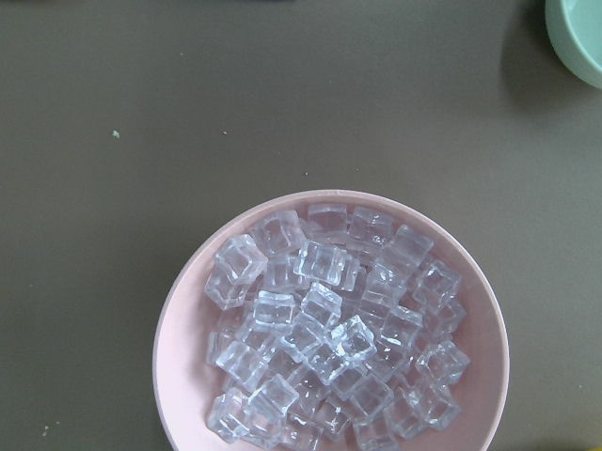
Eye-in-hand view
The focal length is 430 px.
### Find the distance between the spot at pixel (x=307, y=290) and the camera. Reply in plain English.
Estimated at 273 millimetres.

### Find the distance between the spot at pixel (x=565, y=132) and the camera. Reply in plain English.
Estimated at 334 millimetres.

### Find the distance between the spot at pixel (x=80, y=390) and the camera. Reply in plain English.
Estimated at 343 millimetres.

### Find the distance between the spot at pixel (x=161, y=16) and the camera. Reply in plain English.
Estimated at 331 millimetres.

